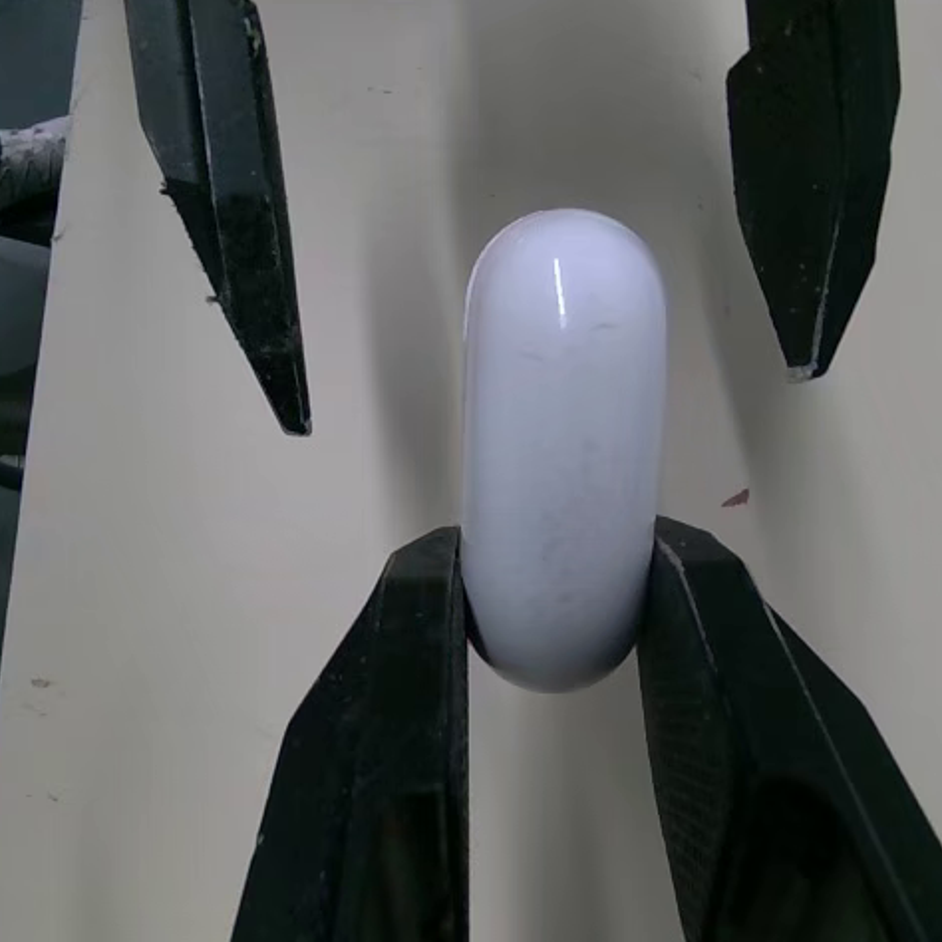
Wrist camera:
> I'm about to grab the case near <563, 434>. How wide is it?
2.0 centimetres.
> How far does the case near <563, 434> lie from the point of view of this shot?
7.3 centimetres.
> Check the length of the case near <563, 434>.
4.9 centimetres.
